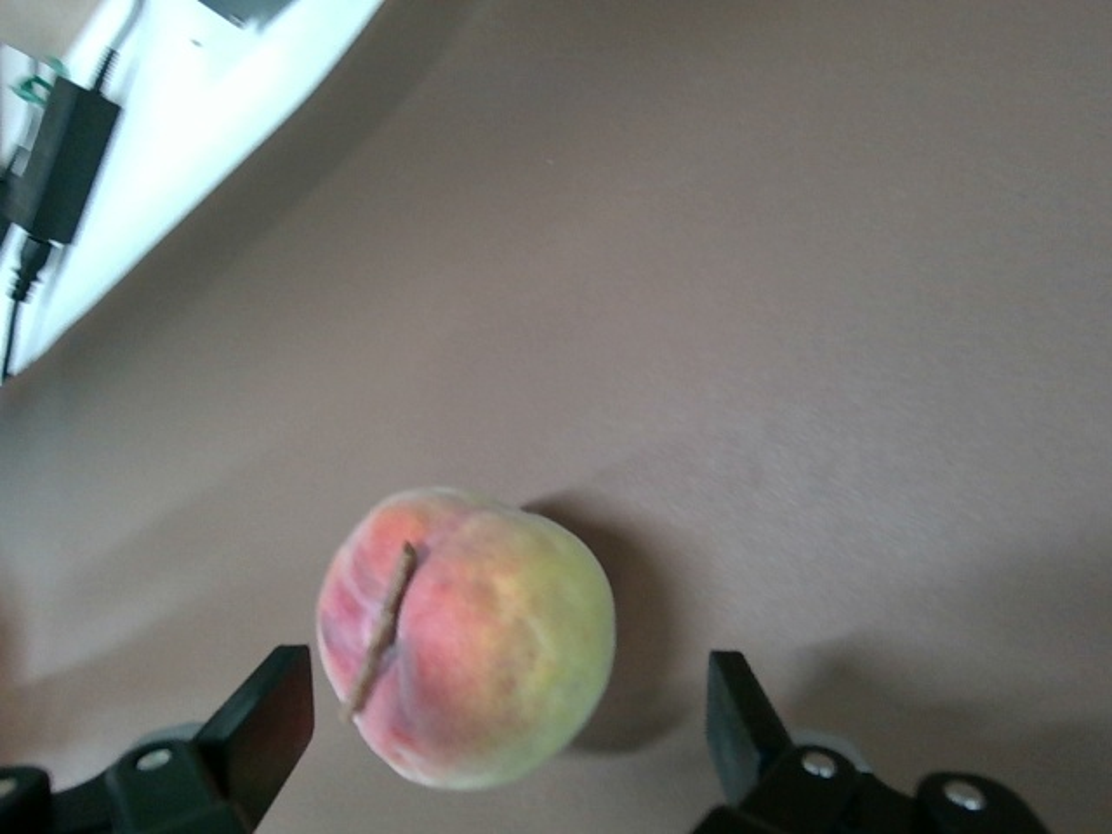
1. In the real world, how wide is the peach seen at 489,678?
Approx. 8.0 cm.
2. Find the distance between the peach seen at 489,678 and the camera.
Approx. 15.3 cm.
